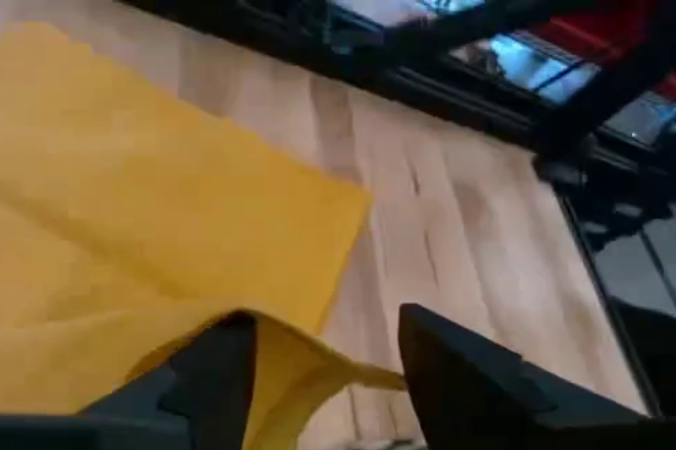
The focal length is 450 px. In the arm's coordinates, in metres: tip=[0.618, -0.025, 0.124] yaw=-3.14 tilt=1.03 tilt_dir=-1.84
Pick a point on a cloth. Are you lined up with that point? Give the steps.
Cloth: pixel (55, 274)
Going straight down, the gripper lands at: (208, 430)
Gap right in the image: about -0.077 m
Gap up in the image: about 0.055 m
Image right, in the arm's axes = (cos(yaw), sin(yaw)) = (cos(-3.14), sin(-3.14)) = (-1.000, -0.002)
Image up, in the arm's axes = (-sin(yaw), cos(yaw)) = (0.002, -1.000)
Move = gap right * image right + gap up * image up = -0.077 * (-1.000, -0.002) + 0.055 * (0.002, -1.000) = (0.077, -0.055) m
New position = tip + move = (0.618, -0.025) + (0.077, -0.055) = (0.695, -0.080) m
Distance to move = sqrt(0.077^2 + (-0.055)^2) = 0.095 m
Lined up (within 0.02 m)? 0.095 >= 0.02, so no
